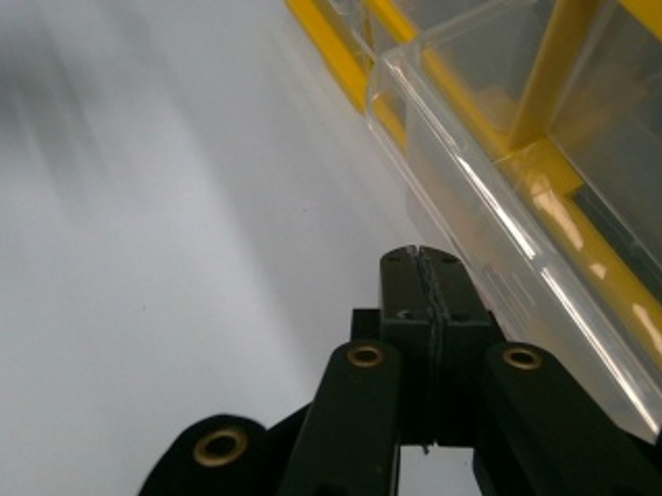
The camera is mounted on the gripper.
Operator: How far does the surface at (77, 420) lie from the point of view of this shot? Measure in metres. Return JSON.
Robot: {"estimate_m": 0.296}
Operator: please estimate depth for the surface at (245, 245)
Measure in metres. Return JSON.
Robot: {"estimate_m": 0.317}
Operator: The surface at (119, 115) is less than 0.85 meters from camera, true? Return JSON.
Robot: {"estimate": true}
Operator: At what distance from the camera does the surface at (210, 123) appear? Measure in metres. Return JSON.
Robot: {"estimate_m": 0.359}
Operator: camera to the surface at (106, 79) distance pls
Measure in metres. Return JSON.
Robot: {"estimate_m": 0.392}
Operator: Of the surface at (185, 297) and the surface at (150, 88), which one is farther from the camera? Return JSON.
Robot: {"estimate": "surface at (150, 88)"}
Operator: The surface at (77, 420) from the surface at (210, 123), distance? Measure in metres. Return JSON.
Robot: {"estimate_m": 0.224}
